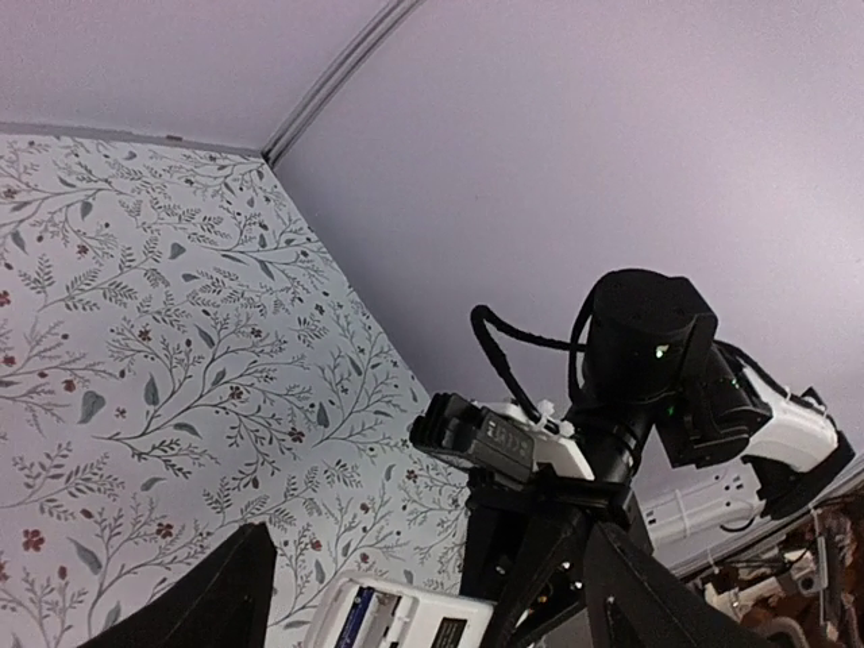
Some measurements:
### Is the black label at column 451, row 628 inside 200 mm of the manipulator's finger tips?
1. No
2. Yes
2

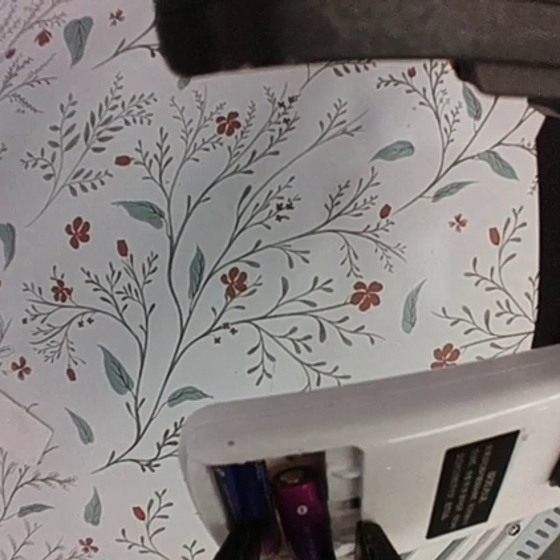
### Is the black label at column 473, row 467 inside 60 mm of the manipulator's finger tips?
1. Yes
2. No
1

